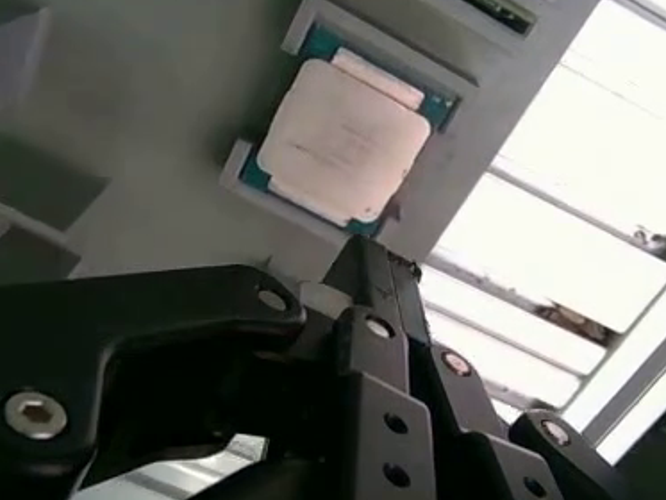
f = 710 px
Between the point at (x=577, y=293) and the point at (x=334, y=358), what's the distance? Answer: In the real scene, the point at (x=577, y=293) and the point at (x=334, y=358) are separated by 6.7 inches, point to point.
Please tell me the depth of the point at (x=343, y=229) as seen from the camera. Answer: The scene depth at the point at (x=343, y=229) is 9.2 inches.
Need depth of the point at (x=575, y=397) from the camera. Answer: The picture puts the point at (x=575, y=397) at a depth of 11.0 inches.
